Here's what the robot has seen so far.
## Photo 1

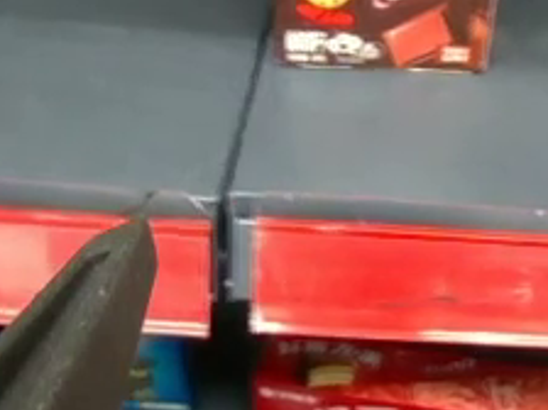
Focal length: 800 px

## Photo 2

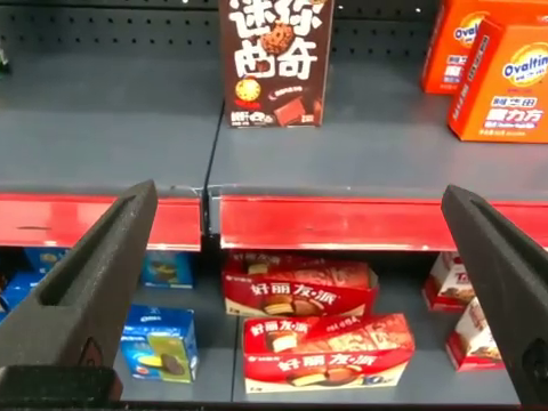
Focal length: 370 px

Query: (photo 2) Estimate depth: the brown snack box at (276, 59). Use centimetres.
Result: 28.7
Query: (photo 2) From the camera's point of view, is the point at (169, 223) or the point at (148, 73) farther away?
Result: point at (148, 73)
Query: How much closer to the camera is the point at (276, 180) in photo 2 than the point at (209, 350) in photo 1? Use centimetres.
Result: 43.6
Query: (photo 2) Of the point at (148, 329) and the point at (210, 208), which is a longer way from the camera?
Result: point at (148, 329)
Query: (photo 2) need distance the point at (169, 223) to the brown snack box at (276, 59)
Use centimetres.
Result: 14.8
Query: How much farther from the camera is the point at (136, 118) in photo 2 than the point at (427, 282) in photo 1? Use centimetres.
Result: 8.6
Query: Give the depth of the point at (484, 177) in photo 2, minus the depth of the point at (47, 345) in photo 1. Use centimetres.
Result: 17.9
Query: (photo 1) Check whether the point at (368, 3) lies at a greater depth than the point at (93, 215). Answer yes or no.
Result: yes
